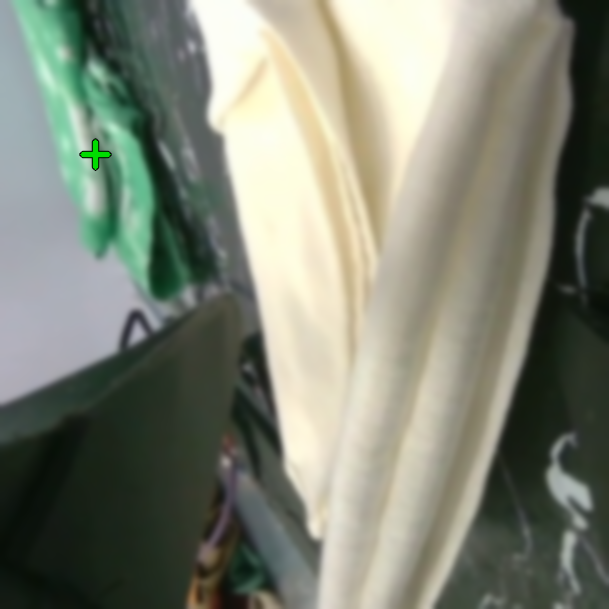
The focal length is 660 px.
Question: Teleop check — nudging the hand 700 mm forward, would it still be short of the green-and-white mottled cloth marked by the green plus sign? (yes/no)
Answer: no

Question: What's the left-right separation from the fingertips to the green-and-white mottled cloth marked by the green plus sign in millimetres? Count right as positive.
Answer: -232

